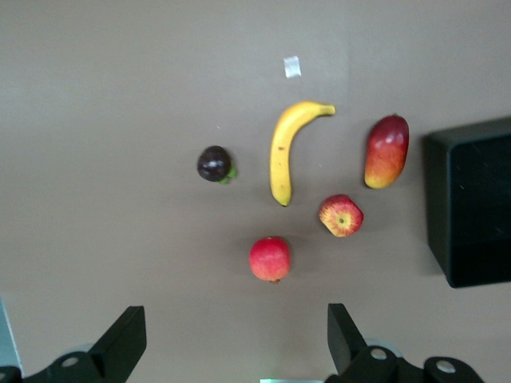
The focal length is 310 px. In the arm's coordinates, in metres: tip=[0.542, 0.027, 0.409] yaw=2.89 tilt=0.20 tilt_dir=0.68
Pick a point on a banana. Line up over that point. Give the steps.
Banana: pixel (287, 148)
Going straight down, the gripper lands at: (278, 176)
Gap right in the image ≈ 0.015 m
Gap up in the image ≈ 0.048 m
Image right, in the arm's axes = (cos(yaw), sin(yaw)) = (cos(2.89), sin(2.89)) = (-0.969, 0.249)
Image up, in the arm's axes = (-sin(yaw), cos(yaw)) = (-0.249, -0.969)
Move = gap right × image right + gap up × image up = 0.015 × (-0.969, 0.249) + 0.048 × (-0.249, -0.969) = (-0.026, -0.043) m
Goal = tip + move = (0.542, 0.027) + (-0.026, -0.043) = (0.516, -0.016) m
Length of the move = √((-0.026)² + (-0.043)²) = 0.050 m
Already lined up (within 0.02 m)? 0.050 ≥ 0.02, so no
